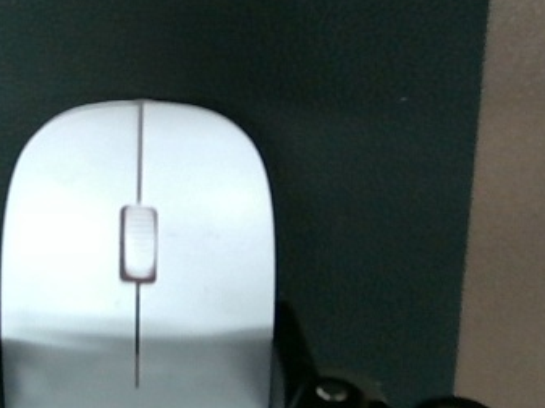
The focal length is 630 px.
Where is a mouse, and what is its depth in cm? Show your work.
Position in the image: (138, 267)
Edges: (0, 298), (274, 298)
Size in the image = 274 - 0 = 274 px
Physical size ≈ 5.9 cm
Distance from the camera = focal length · physical size / size in the image = 630 · 5.9 / 274 = 13.6 cm
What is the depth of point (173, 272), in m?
0.134
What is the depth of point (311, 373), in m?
0.125
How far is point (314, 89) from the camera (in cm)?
14.7
